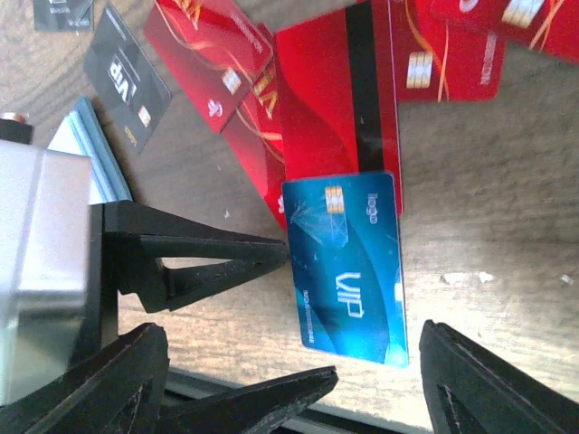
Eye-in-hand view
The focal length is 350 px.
Operator: If I exchange the positions of the black VIP card at x=129, y=86 and the blue VIP card at x=342, y=221, which way does the blue VIP card at x=342, y=221 travel in this photo, left or right?
Robot: left
Operator: If each object's y is its pixel distance from the top edge of the image, which is nearer zero, the black VIP card at x=129, y=86 or the blue VIP card at x=342, y=221?
Robot: the black VIP card
Operator: To help a person at the camera spot the blue VIP card at x=342, y=221, should I tell them it's left or right of the black VIP card at x=129, y=86?
Robot: right
